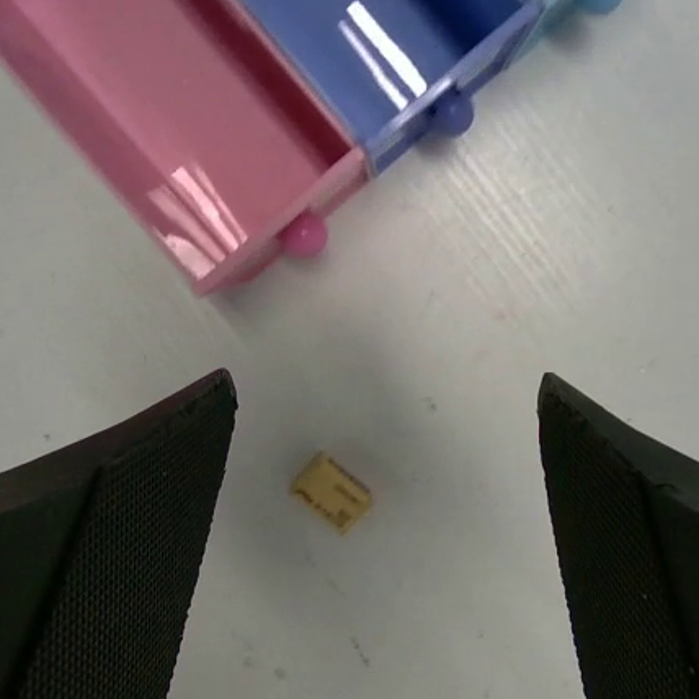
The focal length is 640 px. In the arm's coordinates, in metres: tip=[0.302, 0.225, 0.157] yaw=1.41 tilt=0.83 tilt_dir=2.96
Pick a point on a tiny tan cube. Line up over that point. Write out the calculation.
Tiny tan cube: pixel (332, 494)
Going straight down, the gripper lands at: (391, 335)
Gap right in the picture: about -0.026 m
Gap up in the picture: about -0.070 m
Picture right, in the arm's axes = (cos(yaw), sin(yaw)) = (cos(1.41), sin(1.41)) = (0.160, 0.987)
Picture up, in the arm's axes = (-sin(yaw), cos(yaw)) = (-0.987, 0.160)
Move = gap right * picture right + gap up * picture up = -0.026 * (0.160, 0.987) + (-0.070) * (-0.987, 0.160) = (0.065, -0.037) m
Target = tip + move = (0.302, 0.225) + (0.065, -0.037) = (0.367, 0.188) m
Distance to move = sqrt(0.065^2 + (-0.037)^2) = 0.075 m
Lined up already (within 0.02 m)? 0.075 >= 0.02, so no
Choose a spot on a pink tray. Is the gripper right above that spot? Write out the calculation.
Pink tray: pixel (169, 79)
Going straight down, the gripper lands at: (391, 335)
Gap right in the picture: about -0.097 m
Gap up in the picture: about 0.112 m
Picture right, in the arm's axes = (cos(yaw), sin(yaw)) = (cos(1.41), sin(1.41)) = (0.160, 0.987)
Picture up, in the arm's axes = (-sin(yaw), cos(yaw)) = (-0.987, 0.160)
Move = gap right * picture right + gap up * picture up = -0.097 * (0.160, 0.987) + 0.112 * (-0.987, 0.160) = (-0.126, -0.078) m
Target = tip + move = (0.302, 0.225) + (-0.126, -0.078) = (0.176, 0.147) m
Distance to move = sqrt((-0.126)^2 + (-0.078)^2) = 0.148 m
Lined up (within 0.02 m)? 0.148 >= 0.02, so no
